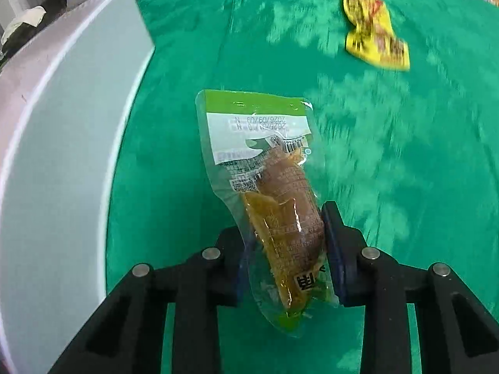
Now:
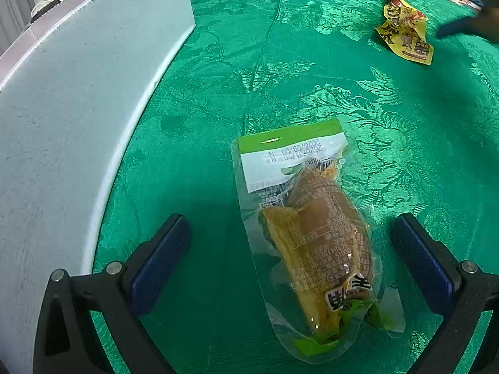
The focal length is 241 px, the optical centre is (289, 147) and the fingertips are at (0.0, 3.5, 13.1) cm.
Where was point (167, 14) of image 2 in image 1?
[125, 49]
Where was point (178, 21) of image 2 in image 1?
[137, 52]
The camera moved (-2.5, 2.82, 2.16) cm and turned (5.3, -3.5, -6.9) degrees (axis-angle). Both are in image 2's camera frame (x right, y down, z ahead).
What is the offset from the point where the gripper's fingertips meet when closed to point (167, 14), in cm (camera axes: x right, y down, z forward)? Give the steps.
Same point in image 1: (125, 49)
Lens distortion: large, but it mostly cancels out here
With the camera's turn undone = (125, 49) rotated by (-5.3, 3.5, 6.9) degrees = (161, 60)
Disparity in y = 60 - 14 = 46 px
Pixels from centre = 60 - 147 = -87 px
Depth = (focal length * move down - pixels from centre * move ahead) / disparity = (241 * 2.82 - (-87) * 2.16) / 46 = (679.62 - (-187.92)) / 46 = 867.54 / 46 = 18.9 cm
Right of the camera ≈ -12.1 cm
Down from the camera ≈ -13.2 cm
From the fingertips = (right, down, depth) - fingertips = (-12.1, -13.2, 18.9) - (0.0, 3.5, 13.1) = (-12.1, -16.7, 5.8) cm
Is that point where the fingertips would close? no
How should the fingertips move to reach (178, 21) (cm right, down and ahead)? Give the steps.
Same point in image 1: (137, 52)
Lens distortion: large, but it mostly cancels out here
With the camera's turn undone = (137, 52) rotated by (-5.3, 3.5, 6.9) degrees = (172, 64)
Disparity in y = 64 - 21 = 43 px
Pixels from centre = 64 - 147 = -83 px
Depth = (focal length * move down - pixels from centre * move ahead) / disparity = (241 * 2.82 - (-83) * 2.16) / 43 = (679.62 - (-179.28)) / 43 = 858.9 / 43 = 20.0 cm
Right of the camera ≈ -11.2 cm
Down from the camera ≈ -12.8 cm
From the fingertips = (right, down, depth) - fingertips = (-11.2, -12.8, 20.0) - (0.0, 3.5, 13.1) = (-11.2, -16.3, 6.9) cm
Is that point where the fingertips would close? no
